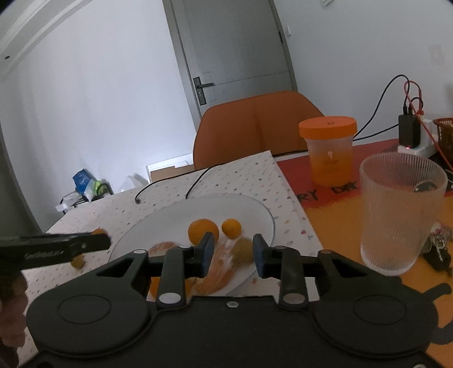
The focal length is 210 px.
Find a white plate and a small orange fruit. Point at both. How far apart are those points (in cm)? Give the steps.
White plate: at (167, 224), depth ≈ 30.2 cm
Small orange fruit: at (232, 228), depth ≈ 25.6 cm
Gap in the image plane ≈ 9.6 cm
Depth gap = 30.2 - 25.6 = 4.6 cm
Distance = sqrt(gap in the image plane^2 + depth gap^2) = sqrt(9.6^2 + 4.6^2) = 10.6 cm
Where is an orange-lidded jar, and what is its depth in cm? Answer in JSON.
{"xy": [328, 136], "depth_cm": 29.0}
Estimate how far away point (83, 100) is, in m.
1.474
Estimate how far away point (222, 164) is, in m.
0.540
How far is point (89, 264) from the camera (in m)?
0.280
